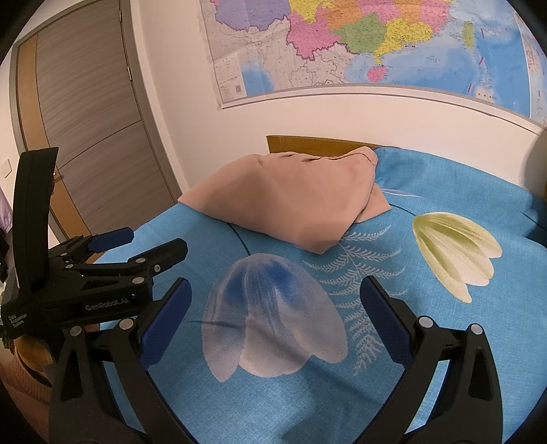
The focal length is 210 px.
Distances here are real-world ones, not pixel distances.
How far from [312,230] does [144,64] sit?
4.555ft

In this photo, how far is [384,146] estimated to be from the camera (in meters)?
0.31

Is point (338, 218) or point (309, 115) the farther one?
point (309, 115)

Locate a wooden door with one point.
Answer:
(92, 120)

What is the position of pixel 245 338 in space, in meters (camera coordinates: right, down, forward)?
(-0.024, 0.097, 0.153)

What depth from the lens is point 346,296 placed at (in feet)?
0.55

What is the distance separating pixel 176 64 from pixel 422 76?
35.48 inches

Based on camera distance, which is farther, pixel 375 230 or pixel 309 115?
pixel 309 115

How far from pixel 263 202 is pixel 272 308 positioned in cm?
12.0

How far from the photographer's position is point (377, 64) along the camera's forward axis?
0.24 meters

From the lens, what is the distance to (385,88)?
0.26 metres

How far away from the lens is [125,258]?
27.2 centimetres

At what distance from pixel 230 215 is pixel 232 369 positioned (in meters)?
0.19

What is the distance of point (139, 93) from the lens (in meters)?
0.88

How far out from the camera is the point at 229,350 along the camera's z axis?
0.15m

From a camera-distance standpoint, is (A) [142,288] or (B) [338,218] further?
(B) [338,218]

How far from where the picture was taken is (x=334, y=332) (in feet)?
0.47

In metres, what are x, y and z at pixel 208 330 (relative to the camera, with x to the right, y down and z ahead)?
(-0.060, 0.098, 0.164)
